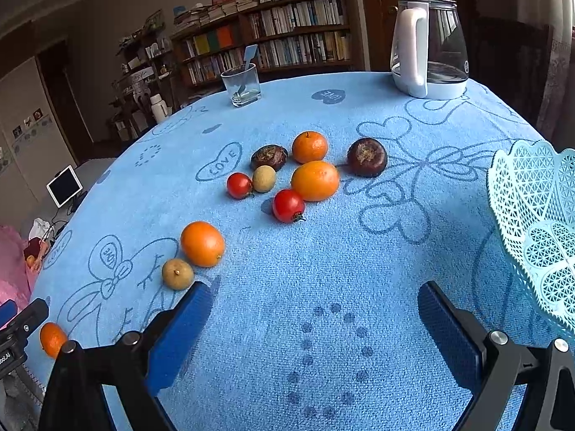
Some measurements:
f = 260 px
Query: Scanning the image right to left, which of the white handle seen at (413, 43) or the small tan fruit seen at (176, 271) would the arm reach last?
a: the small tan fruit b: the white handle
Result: a
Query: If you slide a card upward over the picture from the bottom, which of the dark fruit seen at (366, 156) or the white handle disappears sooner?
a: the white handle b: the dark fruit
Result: b
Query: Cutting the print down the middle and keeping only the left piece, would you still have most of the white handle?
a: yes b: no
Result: b
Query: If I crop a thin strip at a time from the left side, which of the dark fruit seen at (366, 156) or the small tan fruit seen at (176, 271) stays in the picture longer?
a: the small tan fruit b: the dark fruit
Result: b
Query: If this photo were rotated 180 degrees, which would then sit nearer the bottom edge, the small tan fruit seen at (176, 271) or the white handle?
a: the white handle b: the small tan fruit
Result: a
